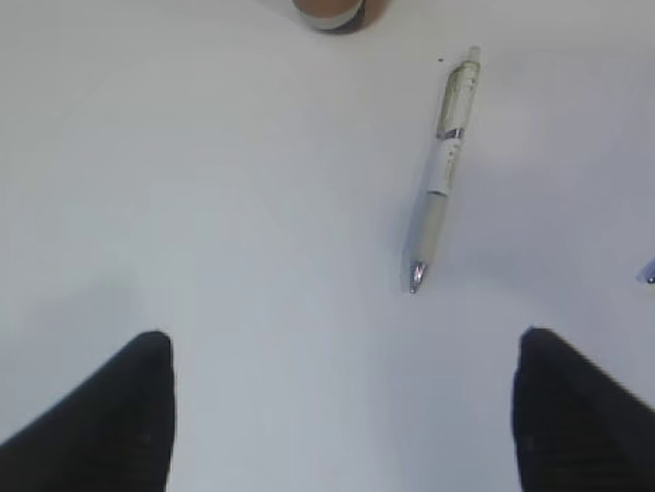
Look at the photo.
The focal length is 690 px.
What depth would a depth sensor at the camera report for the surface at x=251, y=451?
33.8 centimetres.
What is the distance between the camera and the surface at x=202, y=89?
38.9 centimetres.
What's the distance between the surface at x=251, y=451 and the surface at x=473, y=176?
18.1 centimetres.
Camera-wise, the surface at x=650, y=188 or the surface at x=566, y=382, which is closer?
The surface at x=566, y=382.
